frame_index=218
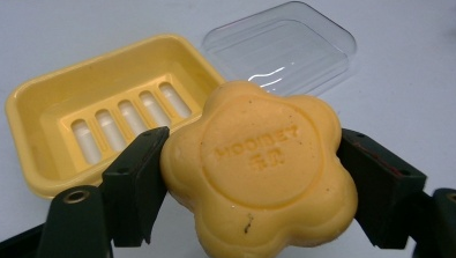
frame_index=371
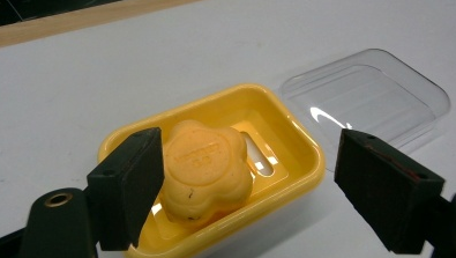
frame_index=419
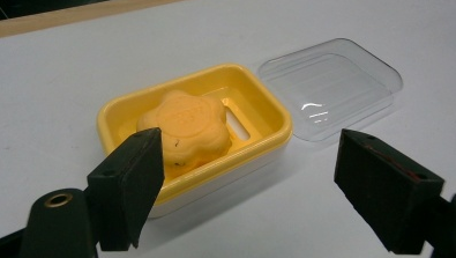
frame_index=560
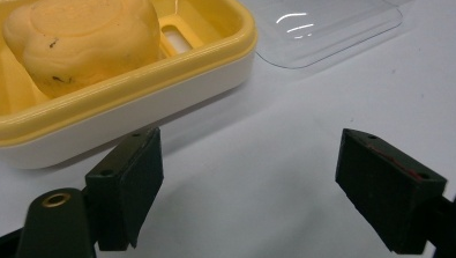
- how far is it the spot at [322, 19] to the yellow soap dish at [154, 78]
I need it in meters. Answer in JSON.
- {"result_m": 0.148}
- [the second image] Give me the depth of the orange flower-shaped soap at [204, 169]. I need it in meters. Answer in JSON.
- {"result_m": 0.138}
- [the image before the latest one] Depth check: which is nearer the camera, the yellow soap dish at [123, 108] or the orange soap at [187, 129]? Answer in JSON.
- {"result": "orange soap"}
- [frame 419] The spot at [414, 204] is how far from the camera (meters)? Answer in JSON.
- {"result_m": 0.064}
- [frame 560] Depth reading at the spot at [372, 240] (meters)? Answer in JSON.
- {"result_m": 0.102}
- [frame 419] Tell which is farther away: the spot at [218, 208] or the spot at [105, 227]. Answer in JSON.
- {"result": "spot at [218, 208]"}
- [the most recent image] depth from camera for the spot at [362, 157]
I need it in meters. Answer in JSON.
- {"result_m": 0.080}
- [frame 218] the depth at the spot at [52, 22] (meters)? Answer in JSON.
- {"result_m": 0.258}
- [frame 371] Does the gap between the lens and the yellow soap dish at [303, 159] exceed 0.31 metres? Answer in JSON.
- {"result": false}
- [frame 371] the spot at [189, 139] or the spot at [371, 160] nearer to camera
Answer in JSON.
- {"result": "spot at [371, 160]"}
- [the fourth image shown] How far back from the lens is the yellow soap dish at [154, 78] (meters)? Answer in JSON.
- {"result_m": 0.101}
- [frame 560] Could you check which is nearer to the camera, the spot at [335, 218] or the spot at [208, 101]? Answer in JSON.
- {"result": "spot at [335, 218]"}
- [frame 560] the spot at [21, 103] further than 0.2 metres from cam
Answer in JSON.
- {"result": false}
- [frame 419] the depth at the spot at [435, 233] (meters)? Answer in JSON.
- {"result_m": 0.061}
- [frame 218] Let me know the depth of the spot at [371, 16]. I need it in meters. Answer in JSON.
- {"result_m": 0.296}
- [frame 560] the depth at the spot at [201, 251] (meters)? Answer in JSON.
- {"result_m": 0.097}
